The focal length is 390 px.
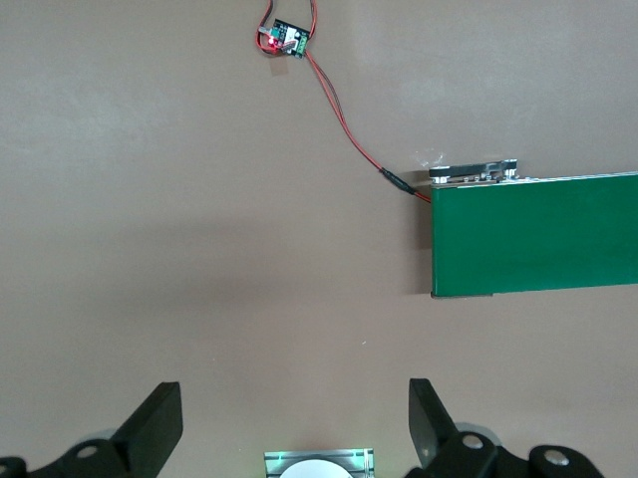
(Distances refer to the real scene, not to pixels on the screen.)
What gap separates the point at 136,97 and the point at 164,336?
1.218 feet

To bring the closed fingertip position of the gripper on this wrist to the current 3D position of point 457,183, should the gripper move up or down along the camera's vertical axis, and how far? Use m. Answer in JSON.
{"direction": "up", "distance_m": 0.139}

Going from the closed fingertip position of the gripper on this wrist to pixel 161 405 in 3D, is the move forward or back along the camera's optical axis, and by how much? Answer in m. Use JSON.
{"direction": "back", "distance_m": 0.033}

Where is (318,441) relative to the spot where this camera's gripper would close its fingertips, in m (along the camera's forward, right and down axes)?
(0.515, 0.004, 0.289)

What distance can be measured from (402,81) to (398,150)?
93 millimetres

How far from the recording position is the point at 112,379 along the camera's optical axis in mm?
657

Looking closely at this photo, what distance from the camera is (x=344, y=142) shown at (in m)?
0.549

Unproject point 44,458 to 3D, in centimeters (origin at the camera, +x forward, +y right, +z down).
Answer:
(70.3, -50.8, 39.4)

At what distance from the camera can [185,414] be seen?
67.2cm

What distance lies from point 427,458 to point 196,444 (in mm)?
690

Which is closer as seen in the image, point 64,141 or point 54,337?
point 64,141

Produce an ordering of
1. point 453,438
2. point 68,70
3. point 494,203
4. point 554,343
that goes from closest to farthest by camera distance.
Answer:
point 453,438
point 494,203
point 68,70
point 554,343

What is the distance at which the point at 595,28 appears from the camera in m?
0.502

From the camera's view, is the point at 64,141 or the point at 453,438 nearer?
the point at 453,438

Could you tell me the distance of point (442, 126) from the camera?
539mm

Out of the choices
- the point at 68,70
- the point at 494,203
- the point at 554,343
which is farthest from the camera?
the point at 554,343

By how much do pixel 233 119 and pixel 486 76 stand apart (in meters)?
0.353

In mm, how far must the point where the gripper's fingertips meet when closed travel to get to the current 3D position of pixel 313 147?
435

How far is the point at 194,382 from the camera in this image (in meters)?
0.655

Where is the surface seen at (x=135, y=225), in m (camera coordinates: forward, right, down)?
(0.587, -0.286, -0.027)

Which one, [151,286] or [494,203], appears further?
[151,286]

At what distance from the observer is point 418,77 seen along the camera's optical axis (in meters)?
0.524

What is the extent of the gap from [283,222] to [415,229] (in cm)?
19.7

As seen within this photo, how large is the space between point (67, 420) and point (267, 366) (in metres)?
0.380

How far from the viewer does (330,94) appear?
532 millimetres

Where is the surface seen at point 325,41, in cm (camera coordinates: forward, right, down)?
(51.6, 0.5, -27.2)

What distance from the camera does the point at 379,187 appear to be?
0.563 metres
